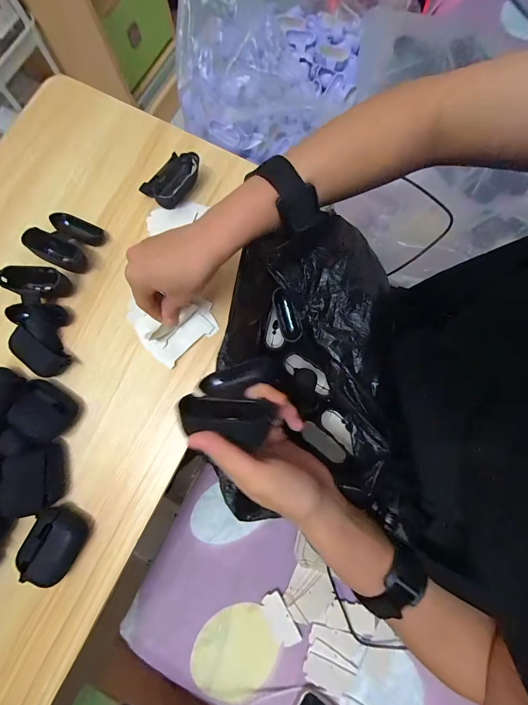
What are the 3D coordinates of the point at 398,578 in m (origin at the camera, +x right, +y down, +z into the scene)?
(0.100, 0.168, 0.235)

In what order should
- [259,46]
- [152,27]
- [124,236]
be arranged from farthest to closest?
1. [152,27]
2. [259,46]
3. [124,236]

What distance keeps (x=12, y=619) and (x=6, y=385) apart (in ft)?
0.743

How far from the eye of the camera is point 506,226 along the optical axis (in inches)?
18.04

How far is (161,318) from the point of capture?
337mm

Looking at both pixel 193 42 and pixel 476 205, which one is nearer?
pixel 476 205

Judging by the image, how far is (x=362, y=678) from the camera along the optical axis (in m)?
0.432

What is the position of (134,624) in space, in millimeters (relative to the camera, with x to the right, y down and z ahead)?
(-178, 374, 437)

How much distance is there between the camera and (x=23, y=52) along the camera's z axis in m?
0.884

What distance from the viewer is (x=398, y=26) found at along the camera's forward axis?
0.568 meters

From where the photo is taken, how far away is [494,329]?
259mm

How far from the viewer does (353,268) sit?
0.342m

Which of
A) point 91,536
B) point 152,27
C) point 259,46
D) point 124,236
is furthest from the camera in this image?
point 152,27

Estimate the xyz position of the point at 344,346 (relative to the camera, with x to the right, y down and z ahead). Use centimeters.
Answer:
(8.4, -0.6, 33.2)

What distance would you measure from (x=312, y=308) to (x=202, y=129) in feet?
1.625

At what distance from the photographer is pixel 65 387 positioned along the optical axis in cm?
35.2

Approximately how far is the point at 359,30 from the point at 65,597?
106.4 cm

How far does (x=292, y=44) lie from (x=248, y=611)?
3.309 ft

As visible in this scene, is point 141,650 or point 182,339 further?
point 141,650

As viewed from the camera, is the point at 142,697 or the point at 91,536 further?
the point at 142,697

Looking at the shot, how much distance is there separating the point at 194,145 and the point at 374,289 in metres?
0.284

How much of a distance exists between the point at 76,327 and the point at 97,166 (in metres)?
0.213

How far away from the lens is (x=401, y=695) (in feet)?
1.420
